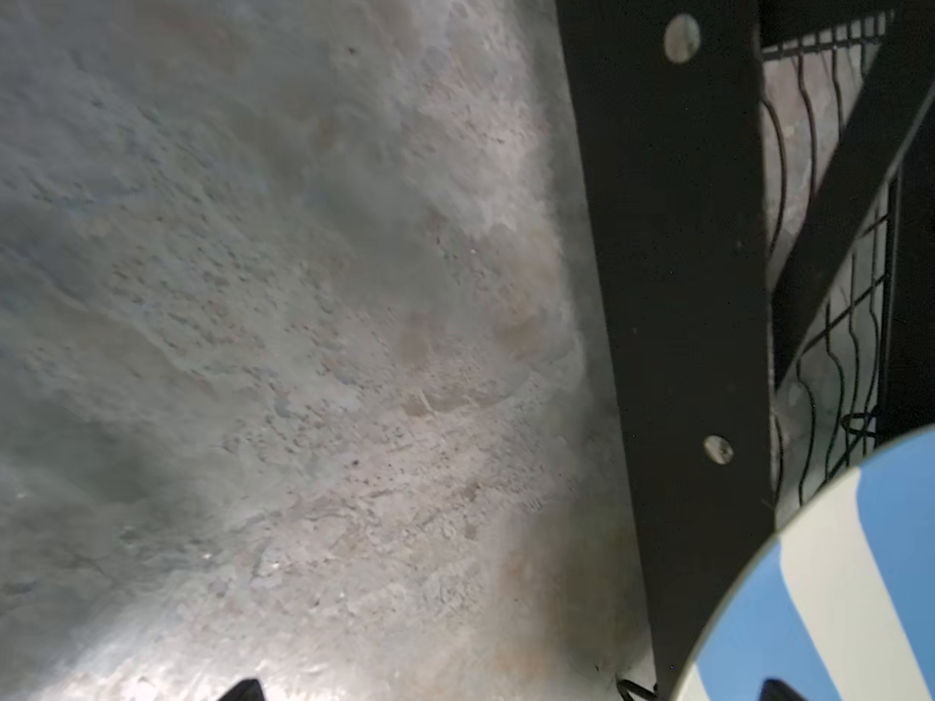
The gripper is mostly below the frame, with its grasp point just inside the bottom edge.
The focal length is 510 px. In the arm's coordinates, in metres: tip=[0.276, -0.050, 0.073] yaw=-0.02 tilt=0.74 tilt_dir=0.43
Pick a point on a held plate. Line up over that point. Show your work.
Held plate: at (909, 636)
Spot straight below the gripper: (367, 565)
Error right in the picture ≈ 0.134 m
Error up in the picture ≈ -0.027 m
Picture right, in the arm's axes = (cos(yaw), sin(yaw)) = (cos(-0.02), sin(-0.02)) = (1.000, -0.020)
Picture up, in the arm's axes = (-sin(yaw), cos(yaw)) = (0.020, 1.000)
Move = error right * picture right + error up * picture up = 0.134 * (1.000, -0.020) + (-0.027) * (0.020, 1.000) = (0.133, -0.030) m
Goal = tip + move = (0.276, -0.050) + (0.133, -0.030) = (0.409, -0.080) m
Length of the move = sqrt(0.133^2 + (-0.030)^2) = 0.136 m
Already lined up (within 0.02 m)? 0.136 >= 0.02, so no
